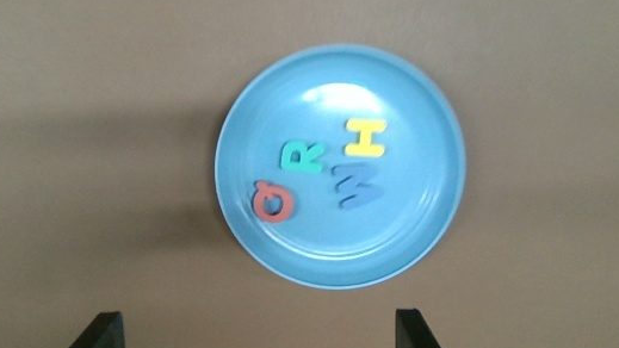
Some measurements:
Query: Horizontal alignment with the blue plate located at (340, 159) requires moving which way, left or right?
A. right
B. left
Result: A
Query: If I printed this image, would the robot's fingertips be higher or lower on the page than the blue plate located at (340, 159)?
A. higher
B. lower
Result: B
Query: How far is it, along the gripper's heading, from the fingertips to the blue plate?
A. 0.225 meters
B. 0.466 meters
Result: A
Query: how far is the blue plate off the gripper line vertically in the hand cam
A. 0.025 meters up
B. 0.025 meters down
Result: A
